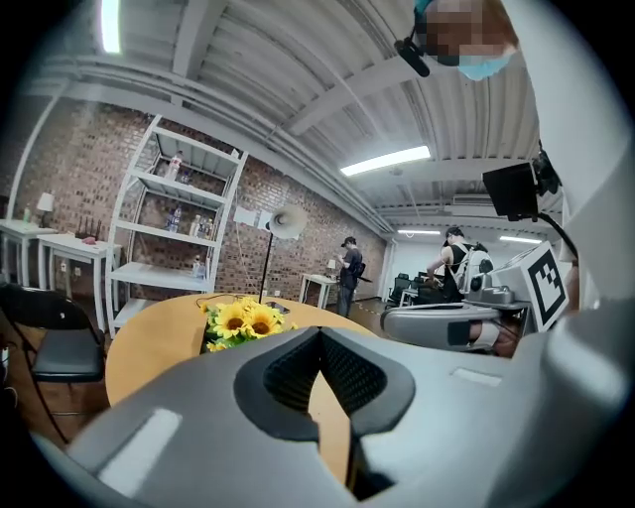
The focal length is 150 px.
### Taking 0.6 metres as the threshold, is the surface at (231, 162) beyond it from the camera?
Yes

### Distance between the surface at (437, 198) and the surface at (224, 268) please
4.38 metres

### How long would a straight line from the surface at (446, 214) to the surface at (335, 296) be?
3.31 metres

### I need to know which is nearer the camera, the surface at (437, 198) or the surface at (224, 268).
The surface at (224, 268)

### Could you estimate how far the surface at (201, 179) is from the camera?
1.48 metres

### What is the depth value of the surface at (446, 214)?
2.70 metres

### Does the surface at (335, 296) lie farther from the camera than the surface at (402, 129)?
Yes

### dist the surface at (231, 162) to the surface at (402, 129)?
2.16 metres

